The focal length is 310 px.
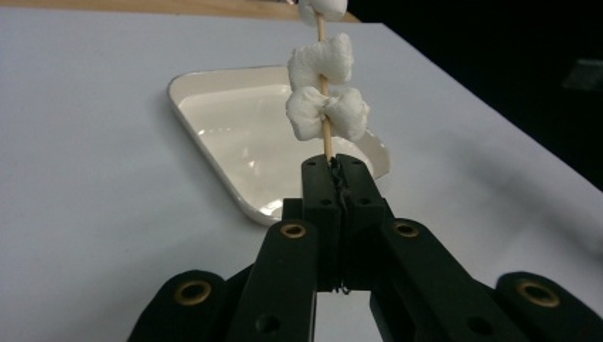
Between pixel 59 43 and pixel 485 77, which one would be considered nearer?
pixel 59 43

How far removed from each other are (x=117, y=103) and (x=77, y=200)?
3.42 inches

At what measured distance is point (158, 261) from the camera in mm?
162

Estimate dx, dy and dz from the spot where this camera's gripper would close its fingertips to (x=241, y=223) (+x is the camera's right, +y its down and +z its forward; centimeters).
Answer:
(-4.8, 2.5, 8.2)

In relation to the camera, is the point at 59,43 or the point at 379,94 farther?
the point at 379,94

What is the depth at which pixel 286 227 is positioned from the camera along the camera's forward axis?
74 mm

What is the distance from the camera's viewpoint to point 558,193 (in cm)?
38.2

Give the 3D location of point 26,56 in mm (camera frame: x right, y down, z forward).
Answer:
(-200, -83, 223)

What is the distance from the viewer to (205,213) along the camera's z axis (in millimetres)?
191

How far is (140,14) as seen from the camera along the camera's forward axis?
0.31 metres

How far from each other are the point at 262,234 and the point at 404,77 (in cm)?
35.5

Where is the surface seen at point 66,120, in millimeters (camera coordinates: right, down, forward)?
(-153, -33, 199)

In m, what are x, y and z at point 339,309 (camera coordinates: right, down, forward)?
(0.022, 0.081, 0.180)

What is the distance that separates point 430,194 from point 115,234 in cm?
25.0

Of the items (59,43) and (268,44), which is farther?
(268,44)

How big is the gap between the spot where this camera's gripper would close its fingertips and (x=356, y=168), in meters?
0.02

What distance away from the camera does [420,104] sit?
0.41m

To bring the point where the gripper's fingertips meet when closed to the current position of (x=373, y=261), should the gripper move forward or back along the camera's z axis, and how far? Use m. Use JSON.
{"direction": "back", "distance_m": 0.034}

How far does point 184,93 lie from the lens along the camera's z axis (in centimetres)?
24.6

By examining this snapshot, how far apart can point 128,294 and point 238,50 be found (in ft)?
0.87

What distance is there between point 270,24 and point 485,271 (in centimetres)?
37.0

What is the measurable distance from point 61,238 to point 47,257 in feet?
0.03

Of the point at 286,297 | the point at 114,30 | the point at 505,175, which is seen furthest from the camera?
the point at 505,175

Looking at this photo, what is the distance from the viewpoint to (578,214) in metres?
0.36

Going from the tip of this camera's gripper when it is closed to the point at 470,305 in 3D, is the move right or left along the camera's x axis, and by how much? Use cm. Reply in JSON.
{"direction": "right", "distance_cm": 1.9}

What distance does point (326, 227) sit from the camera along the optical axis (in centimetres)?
7.9

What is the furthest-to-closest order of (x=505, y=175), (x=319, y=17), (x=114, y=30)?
(x=505, y=175) → (x=114, y=30) → (x=319, y=17)
